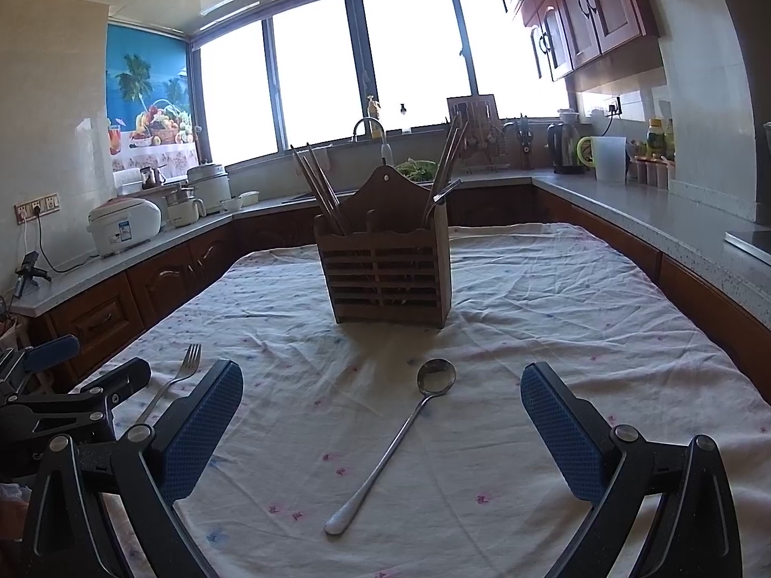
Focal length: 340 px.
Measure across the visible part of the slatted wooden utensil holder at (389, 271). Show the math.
Actual span ≈ 19.1 cm
Opposite edges: (378, 167), (386, 321)
Span in the image = √((386 - 378)² + (321 - 167)²) = 154 px
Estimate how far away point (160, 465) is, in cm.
5.5
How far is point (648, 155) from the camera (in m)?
0.897
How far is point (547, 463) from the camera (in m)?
0.173
